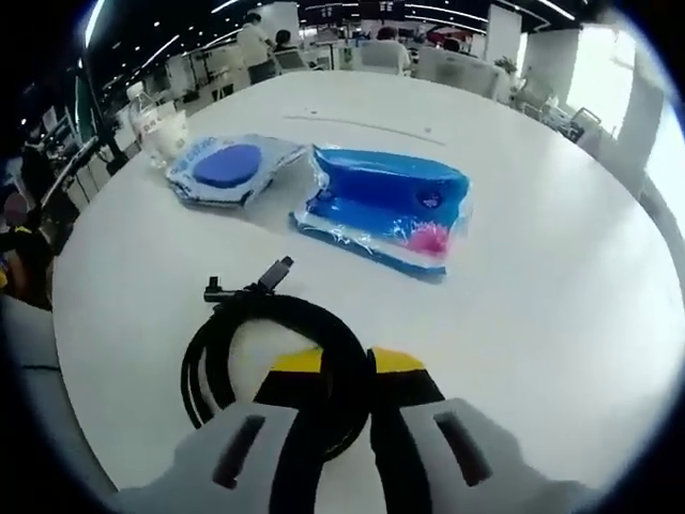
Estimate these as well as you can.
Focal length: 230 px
> The spot at (452, 318) is how far from the camera?
The spot at (452, 318) sits about 0.134m away.
> Tell me how far into the scene the spot at (221, 210) sits, measured from the camera.
It's roughly 0.203m from the lens.
> Looking at this photo, would you say the spot at (343, 159) is nearer to the camera than the spot at (237, 321)? True or false?
false
> Please report the distance between the lens and the spot at (262, 365).
Somewhere near 0.119m.
> What's the distance to the spot at (367, 100) from the camera position?
0.408m.
